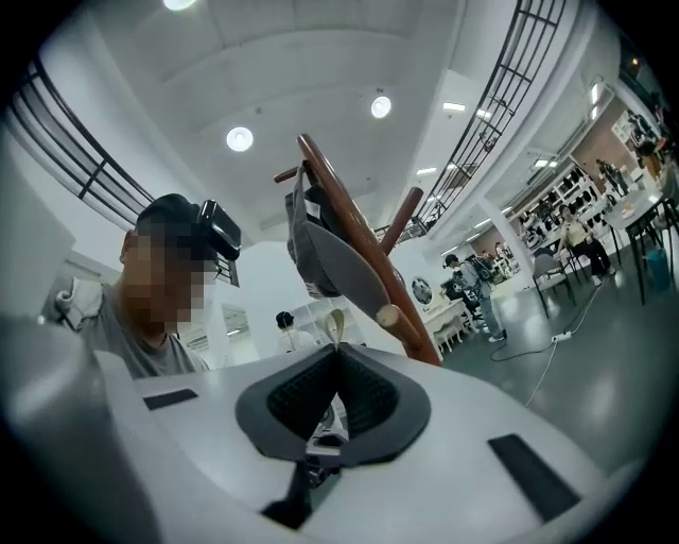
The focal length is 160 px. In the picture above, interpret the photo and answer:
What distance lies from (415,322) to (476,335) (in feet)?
11.213

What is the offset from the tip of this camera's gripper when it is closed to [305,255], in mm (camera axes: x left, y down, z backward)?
(32, -66, -68)

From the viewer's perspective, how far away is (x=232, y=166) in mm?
2937

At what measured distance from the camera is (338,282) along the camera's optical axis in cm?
16.3

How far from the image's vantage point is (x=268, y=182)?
12.516 ft

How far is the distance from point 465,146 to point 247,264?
5699 millimetres

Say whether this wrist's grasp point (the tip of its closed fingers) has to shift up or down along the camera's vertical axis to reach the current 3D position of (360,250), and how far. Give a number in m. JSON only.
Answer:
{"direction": "up", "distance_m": 0.073}

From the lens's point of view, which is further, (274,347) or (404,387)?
(274,347)

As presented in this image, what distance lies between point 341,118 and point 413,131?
2.056 meters

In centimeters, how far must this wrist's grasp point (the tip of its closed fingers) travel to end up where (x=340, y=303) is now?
272.9

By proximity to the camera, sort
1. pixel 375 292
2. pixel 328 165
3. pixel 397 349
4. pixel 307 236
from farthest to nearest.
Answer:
pixel 397 349 → pixel 328 165 → pixel 307 236 → pixel 375 292

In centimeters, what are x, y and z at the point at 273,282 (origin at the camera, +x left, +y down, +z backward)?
(131.1, 29.3, -299.1)

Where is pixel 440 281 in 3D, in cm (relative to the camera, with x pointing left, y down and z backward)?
(-212.3, 29.5, -306.9)

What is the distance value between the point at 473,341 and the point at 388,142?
5.051 metres

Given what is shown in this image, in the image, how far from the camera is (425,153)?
3.973 m

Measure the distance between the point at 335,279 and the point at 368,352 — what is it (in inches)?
3.36

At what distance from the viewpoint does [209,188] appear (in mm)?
3045

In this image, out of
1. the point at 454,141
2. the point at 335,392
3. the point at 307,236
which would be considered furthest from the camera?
the point at 454,141

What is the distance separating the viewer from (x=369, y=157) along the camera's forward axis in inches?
161.14

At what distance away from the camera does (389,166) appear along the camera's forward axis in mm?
4512

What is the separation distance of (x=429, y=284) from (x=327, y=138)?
4083 mm

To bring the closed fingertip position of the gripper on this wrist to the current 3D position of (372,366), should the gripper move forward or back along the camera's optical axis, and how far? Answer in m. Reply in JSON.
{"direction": "back", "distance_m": 0.033}

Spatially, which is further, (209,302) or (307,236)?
(209,302)

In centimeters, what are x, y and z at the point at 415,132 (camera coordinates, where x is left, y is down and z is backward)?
(-206.4, -371.1, -341.2)

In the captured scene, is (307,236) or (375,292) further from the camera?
(307,236)

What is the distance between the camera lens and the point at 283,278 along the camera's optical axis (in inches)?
118.34

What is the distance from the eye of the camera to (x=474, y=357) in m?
1.738
